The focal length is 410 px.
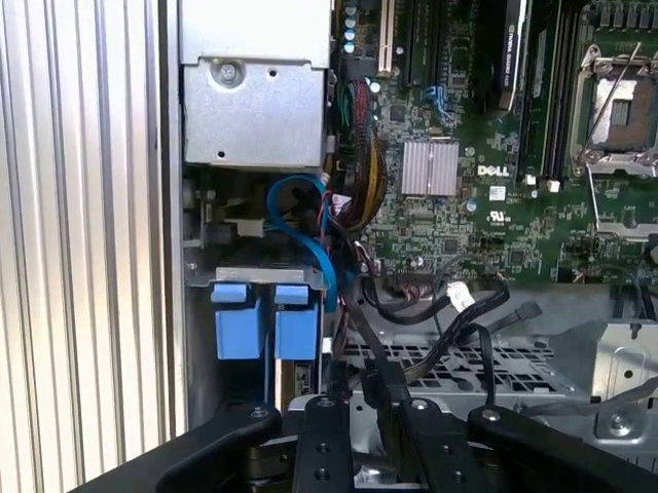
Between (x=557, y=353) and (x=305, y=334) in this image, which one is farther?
(x=557, y=353)

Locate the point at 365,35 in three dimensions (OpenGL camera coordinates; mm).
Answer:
(27, 165, -308)

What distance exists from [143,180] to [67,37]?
12.6cm

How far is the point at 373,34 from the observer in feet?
1.010

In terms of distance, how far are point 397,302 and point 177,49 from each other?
0.248 metres

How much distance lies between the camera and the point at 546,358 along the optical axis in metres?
0.332

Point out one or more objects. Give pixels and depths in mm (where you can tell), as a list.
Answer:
- motherboard (483, 165): 329 mm
- black wire (360, 319)

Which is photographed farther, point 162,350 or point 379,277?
point 162,350

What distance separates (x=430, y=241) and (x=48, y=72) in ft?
1.124

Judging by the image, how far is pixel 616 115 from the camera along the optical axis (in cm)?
32.3

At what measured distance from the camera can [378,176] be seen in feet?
0.825

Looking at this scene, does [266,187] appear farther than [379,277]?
No

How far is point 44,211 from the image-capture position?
0.344 m

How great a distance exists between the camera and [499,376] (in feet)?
1.000

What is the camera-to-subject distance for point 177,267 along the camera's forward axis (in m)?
0.190

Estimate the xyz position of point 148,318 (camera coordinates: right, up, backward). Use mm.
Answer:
(-164, -61, -366)

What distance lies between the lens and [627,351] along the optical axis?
0.270 meters

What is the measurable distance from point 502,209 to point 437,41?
142 mm
